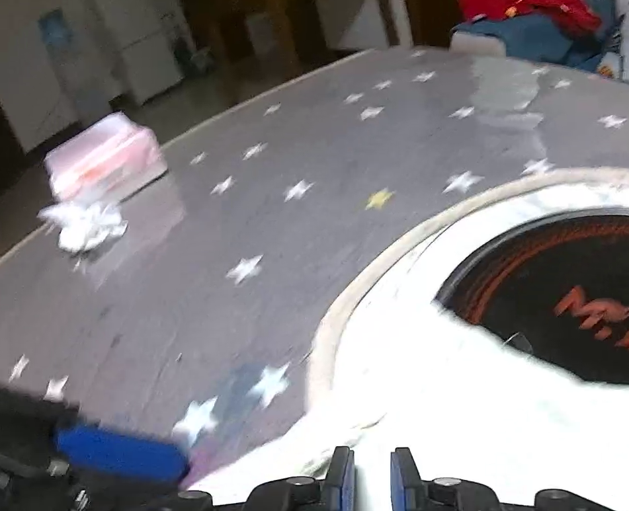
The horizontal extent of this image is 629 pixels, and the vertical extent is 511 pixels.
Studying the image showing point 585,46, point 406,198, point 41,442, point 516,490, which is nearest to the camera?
point 516,490

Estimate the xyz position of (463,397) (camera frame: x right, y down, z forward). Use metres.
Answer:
(0.058, 0.055, 0.180)

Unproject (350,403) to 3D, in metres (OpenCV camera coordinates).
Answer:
(0.013, 0.056, 0.179)

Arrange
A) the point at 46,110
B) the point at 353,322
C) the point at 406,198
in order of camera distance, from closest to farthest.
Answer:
1. the point at 353,322
2. the point at 406,198
3. the point at 46,110

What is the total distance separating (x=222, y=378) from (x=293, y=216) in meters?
0.150

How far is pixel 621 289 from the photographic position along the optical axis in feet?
0.740

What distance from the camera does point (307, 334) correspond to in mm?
262

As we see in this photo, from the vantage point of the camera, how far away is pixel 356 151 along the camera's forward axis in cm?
42.9

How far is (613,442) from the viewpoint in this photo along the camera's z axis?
0.151m

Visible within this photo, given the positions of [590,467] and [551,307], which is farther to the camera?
[551,307]

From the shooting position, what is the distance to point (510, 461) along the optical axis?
0.147 meters

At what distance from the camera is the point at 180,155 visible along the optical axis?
56.4 cm

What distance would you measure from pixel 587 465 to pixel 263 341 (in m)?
0.177

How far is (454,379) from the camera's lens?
189mm

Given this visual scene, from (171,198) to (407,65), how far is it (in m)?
0.357

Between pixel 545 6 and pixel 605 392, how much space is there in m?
1.518

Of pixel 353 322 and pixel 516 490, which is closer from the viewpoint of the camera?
pixel 516 490

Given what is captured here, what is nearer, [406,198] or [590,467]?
[590,467]

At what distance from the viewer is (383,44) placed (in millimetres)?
2805

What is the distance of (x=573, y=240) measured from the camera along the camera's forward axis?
0.872 ft

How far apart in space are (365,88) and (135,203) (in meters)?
0.295

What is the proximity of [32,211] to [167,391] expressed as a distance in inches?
137.13

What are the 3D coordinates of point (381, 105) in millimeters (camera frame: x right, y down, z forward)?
(68, -163, 508)
